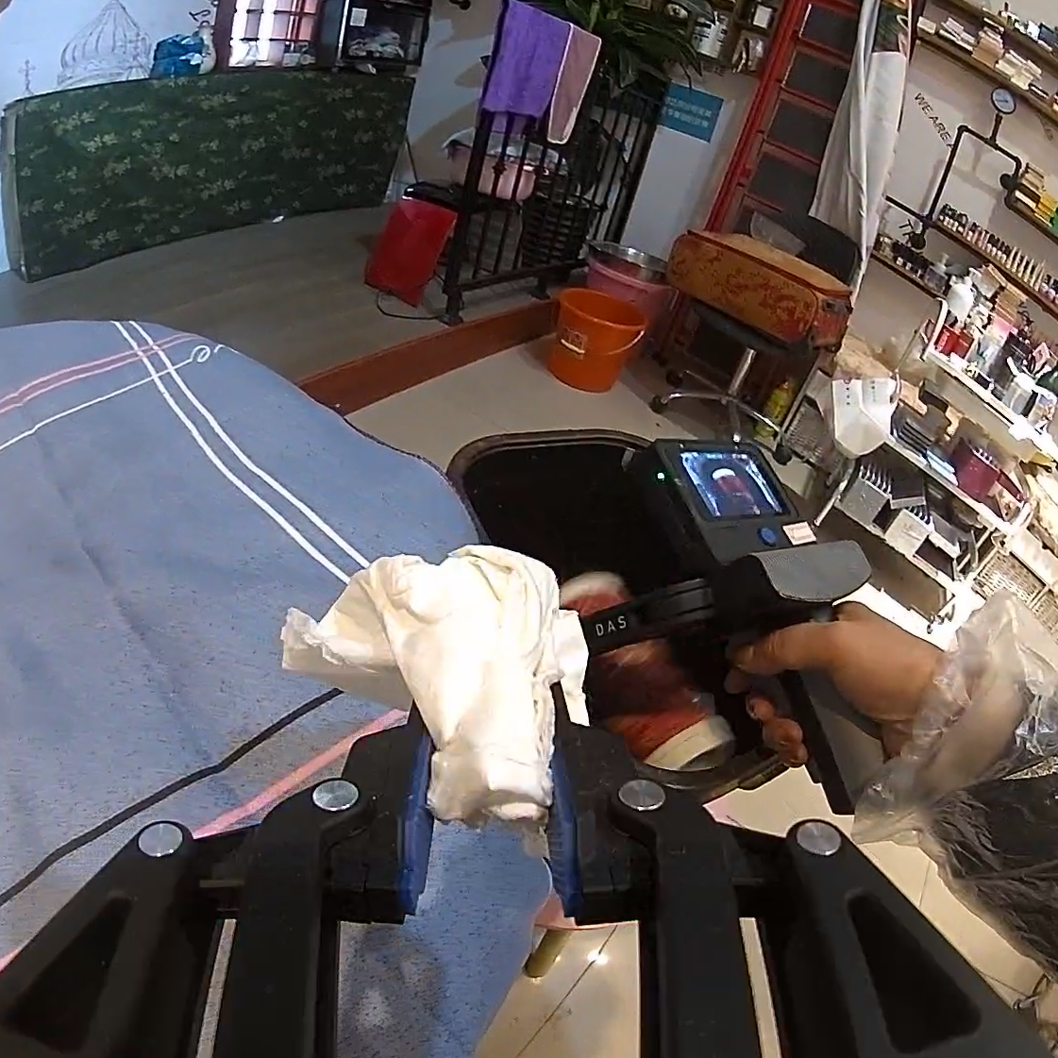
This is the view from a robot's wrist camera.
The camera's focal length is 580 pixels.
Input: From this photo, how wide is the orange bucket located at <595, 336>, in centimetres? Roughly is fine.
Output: 26 centimetres.
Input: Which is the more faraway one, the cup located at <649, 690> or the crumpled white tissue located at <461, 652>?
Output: The cup.
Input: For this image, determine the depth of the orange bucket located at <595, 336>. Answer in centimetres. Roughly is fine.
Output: 168 centimetres.
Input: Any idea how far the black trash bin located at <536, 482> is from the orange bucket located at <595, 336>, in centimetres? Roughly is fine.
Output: 137 centimetres.
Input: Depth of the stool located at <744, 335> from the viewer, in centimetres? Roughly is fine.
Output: 146 centimetres.
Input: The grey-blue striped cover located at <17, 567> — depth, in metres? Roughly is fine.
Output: 0.22 metres.
